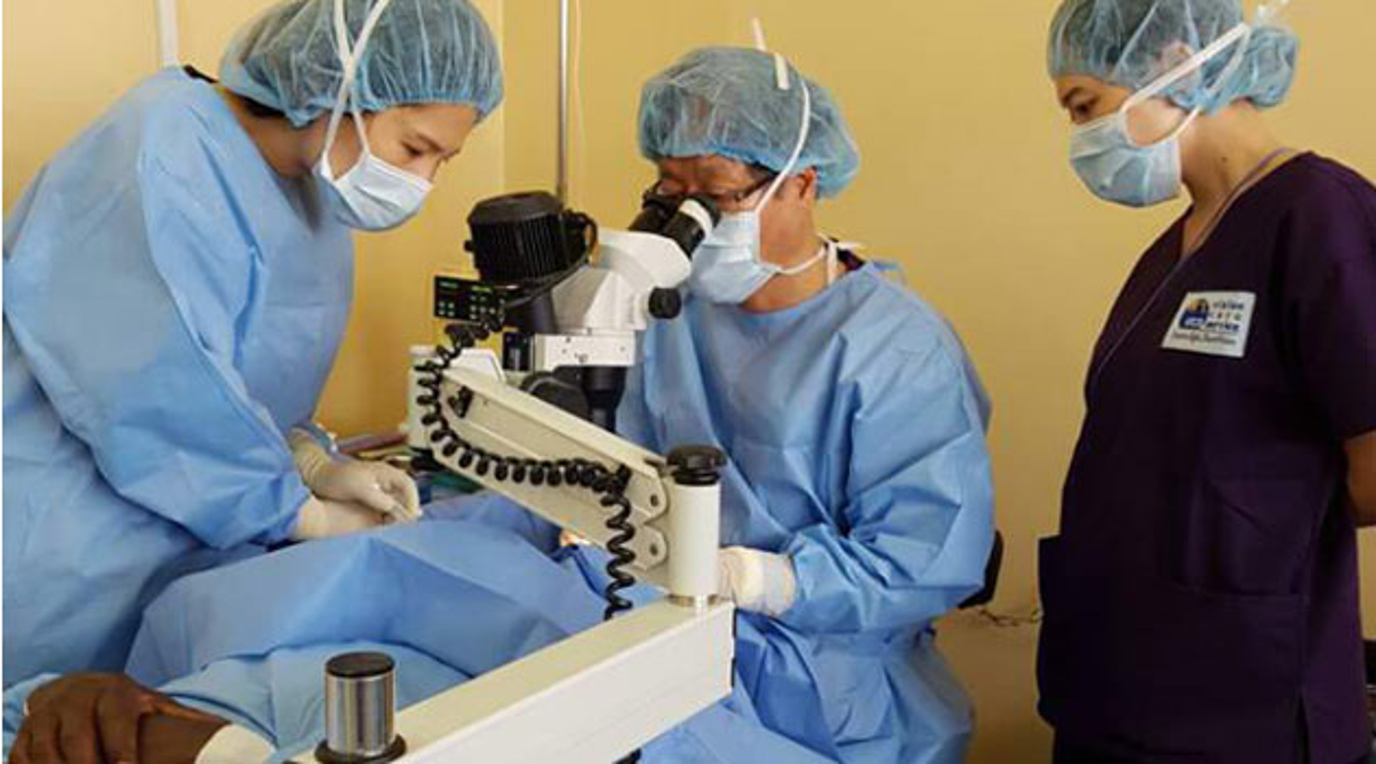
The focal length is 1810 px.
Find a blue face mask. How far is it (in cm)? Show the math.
Pixel: (741, 241)
Edge pixels: (713, 302), (811, 94)
Span in the image = sqrt((811 - 713)^2 + (302 - 94)^2) = 230 px
Physical span ≈ 24.0 cm
Depth = focal length * physical span / span in the image = 1810 * 24.0 / 230 = 188.9 cm
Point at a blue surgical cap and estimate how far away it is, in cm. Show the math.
Pixel: (743, 116)
Edge pixels: (643, 90), (857, 149)
Span in the image = sqrt((857 - 643)^2 + (149 - 90)^2) = 222 px
Physical span ≈ 23.1 cm
Depth = focal length * physical span / span in the image = 1810 * 23.1 / 222 = 188.3 cm
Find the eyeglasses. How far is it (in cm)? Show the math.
Pixel: (715, 199)
Edge pixels: (647, 195), (772, 182)
Span in the image = sqrt((772 - 647)^2 + (195 - 182)^2) = 126 px
Physical span ≈ 13.1 cm
Depth = focal length * physical span / span in the image = 1810 * 13.1 / 126 = 188.2 cm
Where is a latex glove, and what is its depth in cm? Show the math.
Pixel: (354, 481)
Edge pixels: (291, 452), (420, 511)
Span in the image = sqrt((420 - 291)^2 + (511 - 452)^2) = 142 px
Physical span ≈ 14.7 cm
Depth = focal length * physical span / span in the image = 1810 * 14.7 / 142 = 187.4 cm
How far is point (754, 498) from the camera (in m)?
1.867
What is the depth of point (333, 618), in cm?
157.3
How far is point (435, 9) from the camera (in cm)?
178.2
